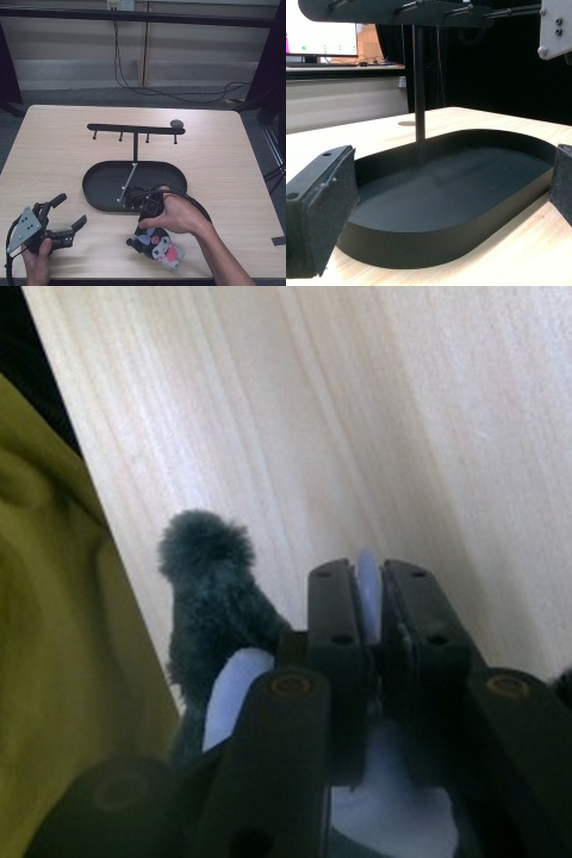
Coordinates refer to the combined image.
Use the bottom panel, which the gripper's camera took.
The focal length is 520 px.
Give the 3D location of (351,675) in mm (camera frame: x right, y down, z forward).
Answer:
(10, 15, 77)

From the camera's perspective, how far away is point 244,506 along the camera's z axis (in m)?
0.162

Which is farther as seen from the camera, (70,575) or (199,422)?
(70,575)

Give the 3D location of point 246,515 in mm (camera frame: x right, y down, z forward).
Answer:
(-12, -17, 162)

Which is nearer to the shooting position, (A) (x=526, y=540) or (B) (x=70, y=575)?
(A) (x=526, y=540)

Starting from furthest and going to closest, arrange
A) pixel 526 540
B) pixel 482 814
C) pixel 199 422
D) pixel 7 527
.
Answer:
pixel 7 527, pixel 199 422, pixel 526 540, pixel 482 814

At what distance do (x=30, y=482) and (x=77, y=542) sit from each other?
0.122 feet

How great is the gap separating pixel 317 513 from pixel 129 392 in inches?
2.88

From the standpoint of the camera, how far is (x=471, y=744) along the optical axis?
0.071m

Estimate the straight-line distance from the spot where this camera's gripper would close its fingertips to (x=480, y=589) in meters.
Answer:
0.047

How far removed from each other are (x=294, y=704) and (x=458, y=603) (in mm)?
90

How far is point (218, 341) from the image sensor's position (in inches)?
6.10

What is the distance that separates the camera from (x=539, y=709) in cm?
6.4

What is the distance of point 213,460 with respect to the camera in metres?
0.163

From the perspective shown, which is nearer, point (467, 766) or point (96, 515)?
point (467, 766)

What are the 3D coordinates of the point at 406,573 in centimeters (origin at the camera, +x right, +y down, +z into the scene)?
(2.4, 0.0, 10.2)

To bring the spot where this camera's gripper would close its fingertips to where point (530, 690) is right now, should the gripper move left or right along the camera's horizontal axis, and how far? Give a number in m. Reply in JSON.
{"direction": "right", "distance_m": 0.017}

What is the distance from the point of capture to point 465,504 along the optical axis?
0.138m

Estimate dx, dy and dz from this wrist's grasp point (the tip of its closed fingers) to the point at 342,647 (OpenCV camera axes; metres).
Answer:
(-0.008, 0.005, -0.034)

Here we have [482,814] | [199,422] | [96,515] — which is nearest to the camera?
[482,814]

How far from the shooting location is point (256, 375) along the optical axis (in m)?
0.152

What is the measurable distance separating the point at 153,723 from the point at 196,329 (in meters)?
0.184

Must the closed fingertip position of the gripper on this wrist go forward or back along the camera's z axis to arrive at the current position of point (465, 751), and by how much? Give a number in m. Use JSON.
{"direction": "back", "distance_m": 0.035}

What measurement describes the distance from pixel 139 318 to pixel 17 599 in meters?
0.152

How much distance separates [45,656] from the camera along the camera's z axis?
0.248m

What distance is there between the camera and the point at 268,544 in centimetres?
16.1

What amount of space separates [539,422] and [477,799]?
3.89 inches
